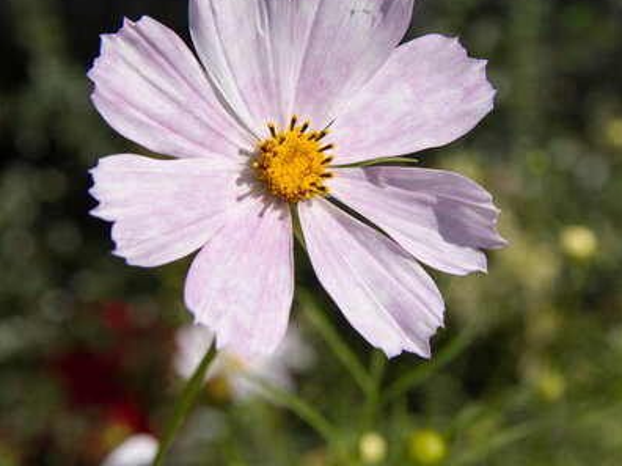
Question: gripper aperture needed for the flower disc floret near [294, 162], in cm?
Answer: About 1.4 cm

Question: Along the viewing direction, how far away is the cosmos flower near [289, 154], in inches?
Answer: About 7.9 in

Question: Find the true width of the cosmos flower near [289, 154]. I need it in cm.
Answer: About 7.0 cm

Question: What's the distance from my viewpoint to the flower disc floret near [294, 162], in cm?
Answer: About 19.9 cm

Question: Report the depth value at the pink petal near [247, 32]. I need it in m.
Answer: About 0.194 m

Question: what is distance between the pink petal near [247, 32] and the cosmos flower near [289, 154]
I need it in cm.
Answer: About 2.3 cm

